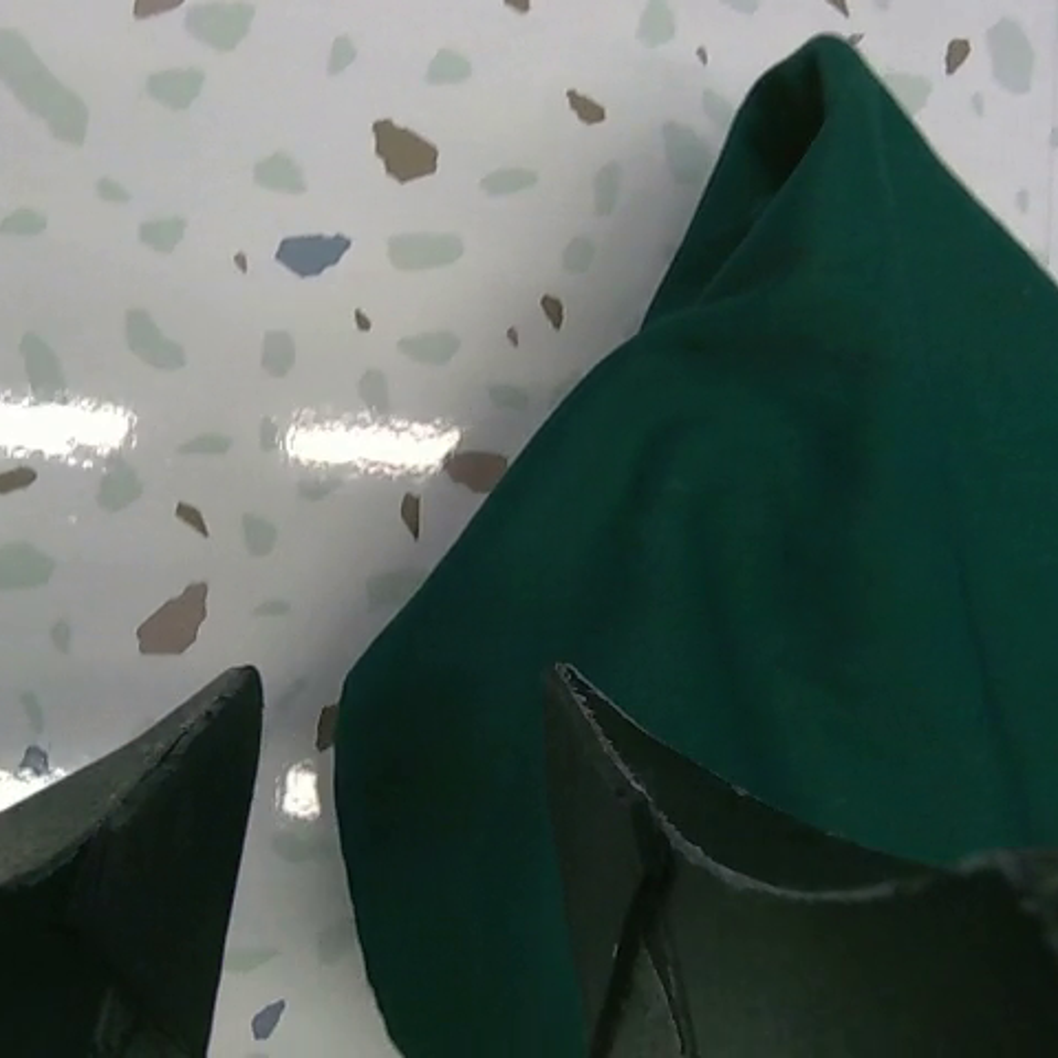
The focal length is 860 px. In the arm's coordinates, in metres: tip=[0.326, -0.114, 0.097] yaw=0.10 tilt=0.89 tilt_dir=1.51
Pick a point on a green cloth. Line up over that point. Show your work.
Green cloth: pixel (825, 523)
Going straight down, the gripper lands at: (375, 654)
Offset right in the picture ~ 0.096 m
Offset up in the picture ~ 0.029 m
Picture right, in the arm's axes = (cos(yaw), sin(yaw)) = (cos(0.10), sin(0.10)) = (0.995, 0.100)
Picture up, in the arm's axes = (-sin(yaw), cos(yaw)) = (-0.100, 0.995)
Move = offset right * picture right + offset up * picture up = 0.096 * (0.995, 0.100) + 0.029 * (-0.100, 0.995) = (0.093, 0.038) m
New position = tip + move = (0.326, -0.114) + (0.093, 0.038) = (0.419, -0.076) m
Length of the move = sqrt(0.093**2 + 0.038**2) = 0.100 m
Lined up already (within 0.02 m)? 0.100 >= 0.02, so no
